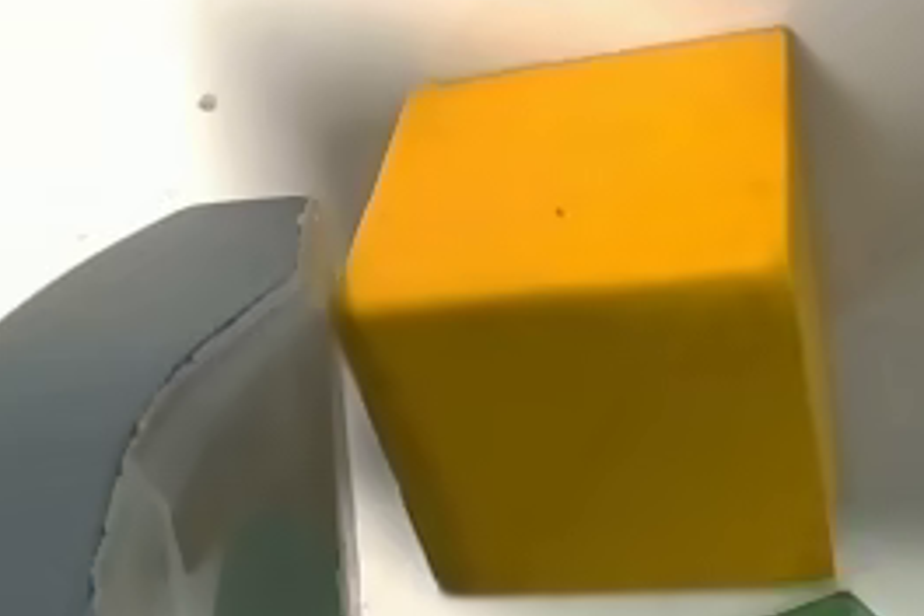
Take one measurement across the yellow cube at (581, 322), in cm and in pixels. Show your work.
Real size ≈ 5.4 cm
Edges: (551, 66), (614, 591)
Apparent size = √((614 − 551)² + (591 − 66)²) = 529 px
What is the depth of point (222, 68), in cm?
15.7
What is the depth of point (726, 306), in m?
0.11
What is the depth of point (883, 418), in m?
0.17
